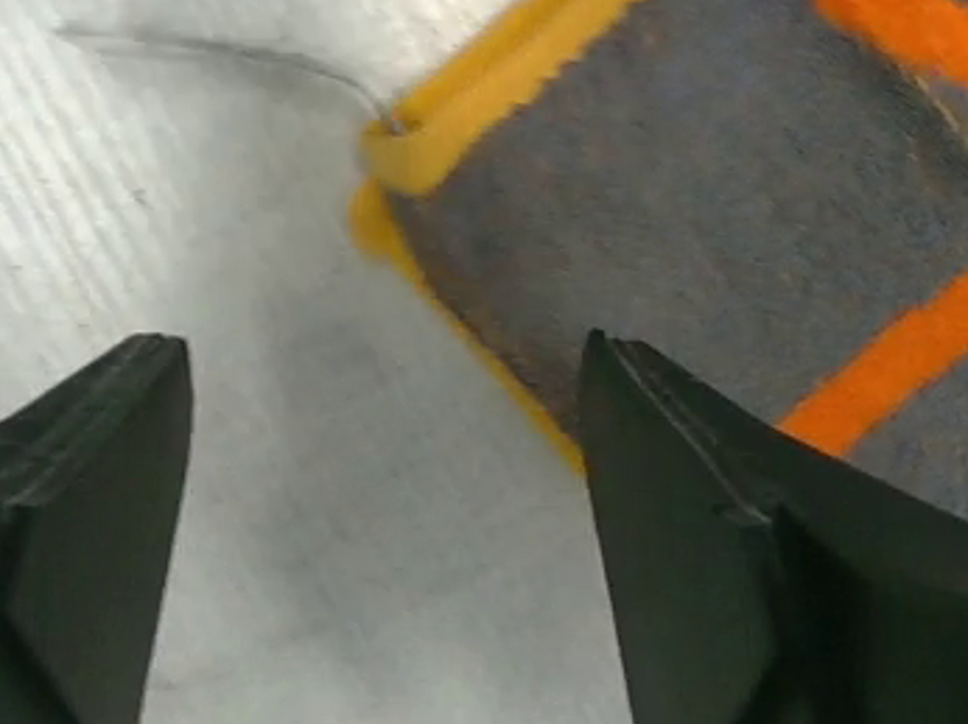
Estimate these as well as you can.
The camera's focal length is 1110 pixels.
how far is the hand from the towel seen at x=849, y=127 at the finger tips 9.1 cm
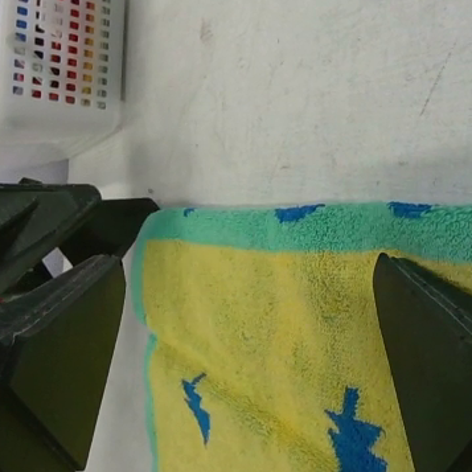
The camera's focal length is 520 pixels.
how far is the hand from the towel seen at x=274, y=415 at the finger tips 8.5 cm
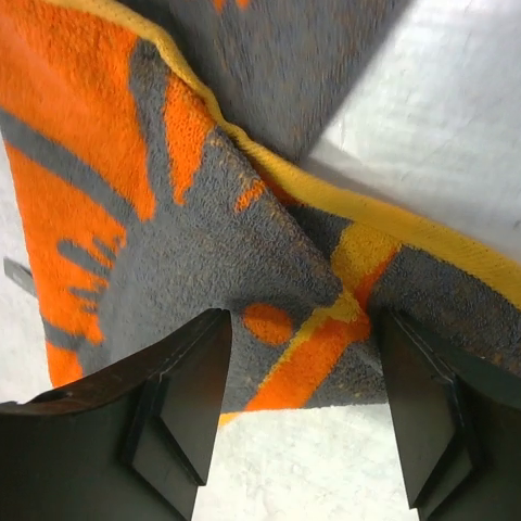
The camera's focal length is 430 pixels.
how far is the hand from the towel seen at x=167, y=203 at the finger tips 6.0 cm
